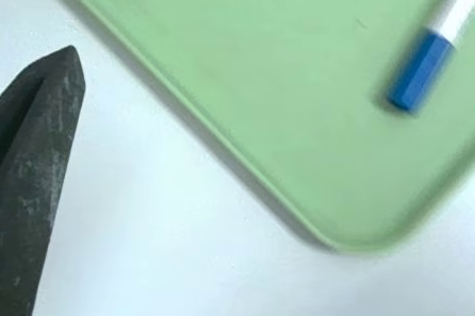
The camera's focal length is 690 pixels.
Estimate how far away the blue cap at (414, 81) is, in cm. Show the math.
Actual size ≈ 4.0 cm
Opposite edges: (399, 109), (440, 35)
Size in pixels = √((440 - 399)² + (109 - 35)²) = 85 px
Depth = focal length · actual size / size in pixels = 690 · 4.0 / 85 = 32.5 cm
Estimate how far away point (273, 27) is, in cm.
33.4
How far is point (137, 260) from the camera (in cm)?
32.4
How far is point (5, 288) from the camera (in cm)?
8.7
